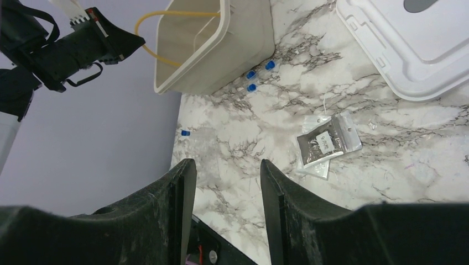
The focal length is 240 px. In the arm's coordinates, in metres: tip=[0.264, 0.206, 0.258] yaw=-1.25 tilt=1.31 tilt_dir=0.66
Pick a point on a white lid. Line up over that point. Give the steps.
White lid: pixel (414, 42)
Going straight down, the gripper lands at: (386, 181)
Offset right in the image ≈ 0.064 m
Offset up in the image ≈ 0.154 m
Image right, in the arm's axes = (cos(yaw), sin(yaw)) = (cos(-1.25), sin(-1.25)) = (0.315, -0.949)
Image up, in the arm's axes = (-sin(yaw), cos(yaw)) = (0.949, 0.315)
Move = offset right · image right + offset up · image up = 0.064 · (0.315, -0.949) + 0.154 · (0.949, 0.315) = (0.166, -0.012) m
Target = tip + move = (0.264, 0.206) + (0.166, -0.012) = (0.430, 0.194) m
Distance to move = √(0.166² + (-0.012)²) = 0.166 m
Lined up before moving (within 0.02 m)? 0.166 ≥ 0.02, so no
